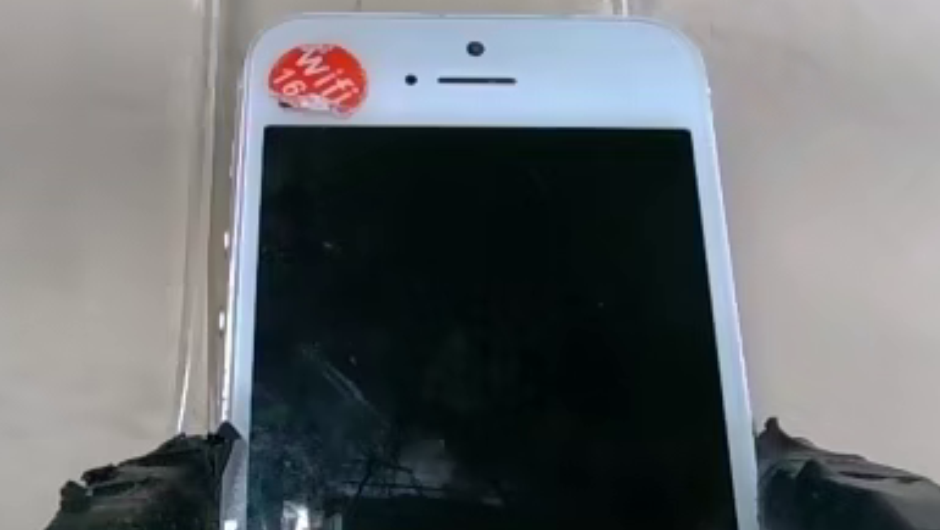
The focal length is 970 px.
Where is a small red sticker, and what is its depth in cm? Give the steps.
Location: (316, 76)
Edge pixels: (269, 79), (365, 79)
Size in the image = 365 − 269 = 96 px
Physical size ≈ 1.1 cm
Depth = focal length × physical size ÷ size in the image = 970 × 1.1 ÷ 96 = 11.1 cm
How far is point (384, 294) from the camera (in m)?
0.10
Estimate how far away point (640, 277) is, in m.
0.11
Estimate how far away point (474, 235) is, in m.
0.11
